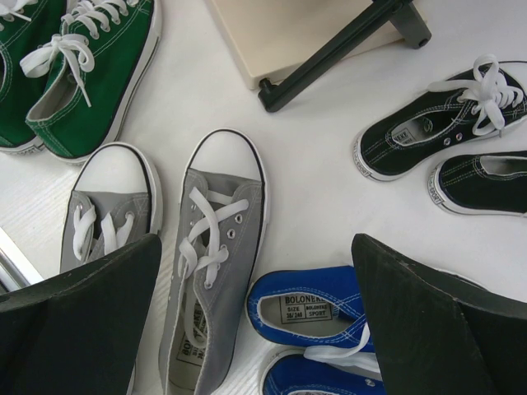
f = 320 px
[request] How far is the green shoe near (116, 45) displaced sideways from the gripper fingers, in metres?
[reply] 0.148 m to the left
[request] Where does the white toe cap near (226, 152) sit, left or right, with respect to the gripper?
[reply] Left
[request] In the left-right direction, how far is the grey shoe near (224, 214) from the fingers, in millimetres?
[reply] 29 mm to the left
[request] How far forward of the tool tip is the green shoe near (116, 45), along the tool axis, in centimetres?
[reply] 25.6 cm
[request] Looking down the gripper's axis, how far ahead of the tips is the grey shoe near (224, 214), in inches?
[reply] 3.5 in
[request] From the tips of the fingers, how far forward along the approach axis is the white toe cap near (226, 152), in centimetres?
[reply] 15.7 cm
